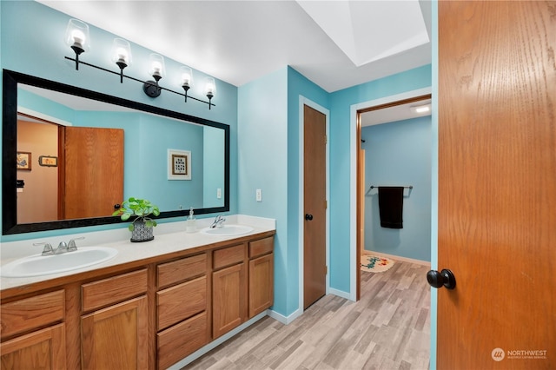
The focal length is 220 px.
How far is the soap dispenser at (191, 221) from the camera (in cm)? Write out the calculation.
Opposite edges: (191, 207), (191, 232)
Actual size ≈ 23.1 cm
Apparent size = 232 − 207 = 25 px
Distance from the camera = focal length × actual size ÷ apparent size = 220 × 23.1 ÷ 25 = 203.3 cm
